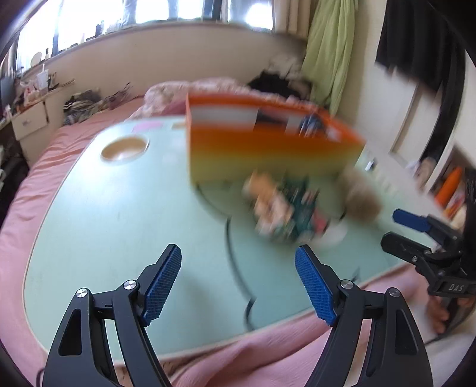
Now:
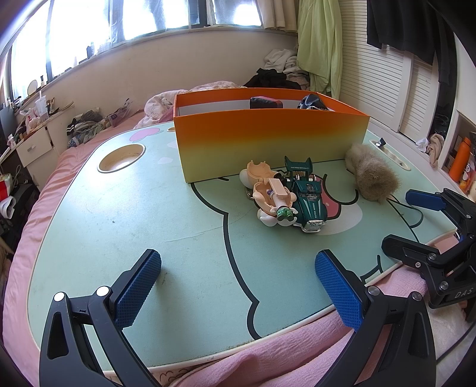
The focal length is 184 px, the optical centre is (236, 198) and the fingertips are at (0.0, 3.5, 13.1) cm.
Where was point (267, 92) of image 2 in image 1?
[273, 106]
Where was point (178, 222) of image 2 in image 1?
[184, 223]
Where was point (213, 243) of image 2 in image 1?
[216, 246]
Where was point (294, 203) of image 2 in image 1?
[292, 215]
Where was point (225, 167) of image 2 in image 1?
[230, 173]
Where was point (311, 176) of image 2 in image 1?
[307, 191]
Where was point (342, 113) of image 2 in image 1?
[339, 142]
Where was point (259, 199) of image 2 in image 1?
[261, 208]
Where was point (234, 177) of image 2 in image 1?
[237, 182]
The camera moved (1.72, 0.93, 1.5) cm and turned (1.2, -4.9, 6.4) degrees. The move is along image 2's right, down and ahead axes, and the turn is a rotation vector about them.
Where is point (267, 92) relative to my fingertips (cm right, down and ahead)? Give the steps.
In image 1: (273, 106)
Lens distortion: significant, but it mostly cancels in the depth
Without the rotation = (273, 106) rotated by (-1.2, 4.9, -6.4) degrees = (279, 105)
Disparity in y = 105 − 92 = 13 px
Pixels from centre = 105 − 198 = -93 px
Depth = (focal length × move down − pixels from centre × move ahead) / disparity = (184 × 0.93 − (-93) × 1.5) / 13 = (171.12 − (-139.5)) / 13 = 310.62 / 13 = 23.9 cm
Right of the camera ≈ 4.6 cm
Down from the camera ≈ -15.9 cm
From the fingertips = (right, down, depth) − fingertips = (4.6, -15.9, 23.9) − (0.0, 3.5, 13.1) = (4.6, -19.4, 10.8) cm
Would the fingertips close on that exact spot? no
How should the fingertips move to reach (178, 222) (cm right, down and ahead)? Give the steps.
In image 1: (184, 223)
Lens distortion: small
Without the rotation = (184, 223) rotated by (-1.2, 4.9, -6.4) degrees = (204, 231)
Disparity in x = 204 − 178 = 26 px
Pixels from centre = 204 − 236 = -32 px
Depth = (focal length × move right − pixels from centre × move ahead) / disparity = (184 × 1.72 − (-32) × 1.5) / 26 = (316.48 − (-48)) / 26 = 364.48 / 26 = 14.0 cm
Right of the camera ≈ -4.7 cm
Down from the camera ≈ 1.9 cm
From the fingertips = (right, down, depth) − fingertips = (-4.7, 1.9, 14.0) − (0.0, 3.5, 13.1) = (-4.7, -1.6, 0.9) cm
Would the fingertips close on that exact spot? maybe
